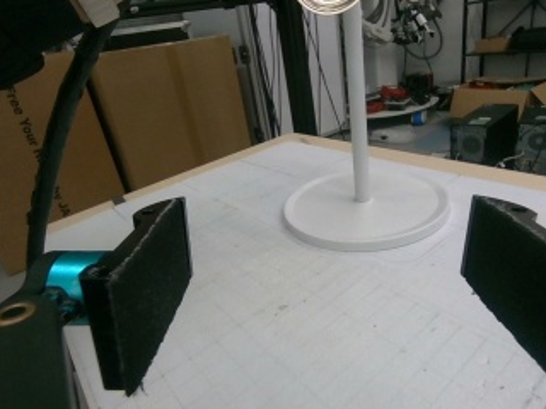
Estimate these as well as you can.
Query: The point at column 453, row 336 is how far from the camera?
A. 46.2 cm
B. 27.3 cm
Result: B
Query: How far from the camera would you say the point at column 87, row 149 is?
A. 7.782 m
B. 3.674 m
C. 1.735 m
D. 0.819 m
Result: C
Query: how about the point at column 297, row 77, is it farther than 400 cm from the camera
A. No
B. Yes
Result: A
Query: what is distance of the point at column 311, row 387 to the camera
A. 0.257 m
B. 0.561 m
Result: A
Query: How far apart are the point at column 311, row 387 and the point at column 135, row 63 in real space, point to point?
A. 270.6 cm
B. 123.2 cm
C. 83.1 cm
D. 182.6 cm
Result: D
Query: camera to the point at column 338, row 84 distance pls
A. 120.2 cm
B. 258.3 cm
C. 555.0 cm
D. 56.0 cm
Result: B
